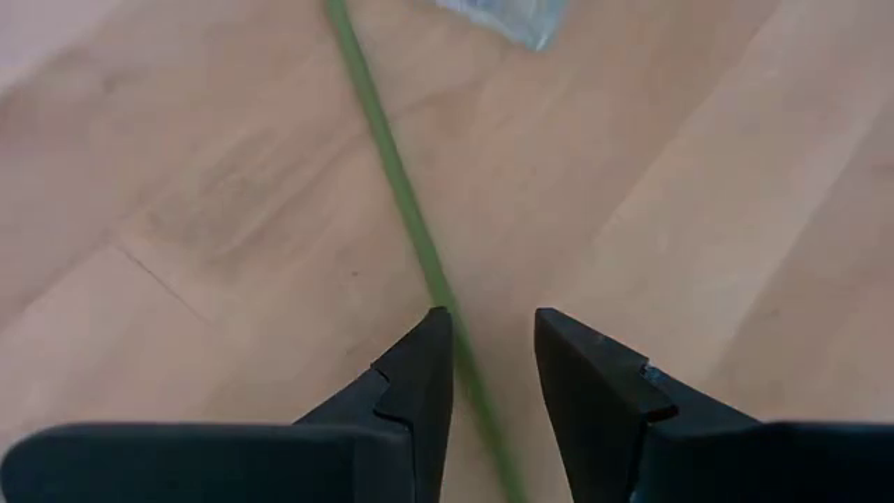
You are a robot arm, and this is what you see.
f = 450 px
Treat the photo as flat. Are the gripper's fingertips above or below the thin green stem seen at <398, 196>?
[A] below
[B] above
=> A
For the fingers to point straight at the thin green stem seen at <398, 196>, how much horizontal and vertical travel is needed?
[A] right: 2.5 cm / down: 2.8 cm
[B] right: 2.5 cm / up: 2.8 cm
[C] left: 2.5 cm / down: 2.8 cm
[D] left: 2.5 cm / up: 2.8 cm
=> D
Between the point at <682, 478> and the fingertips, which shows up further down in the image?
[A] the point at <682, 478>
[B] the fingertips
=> A
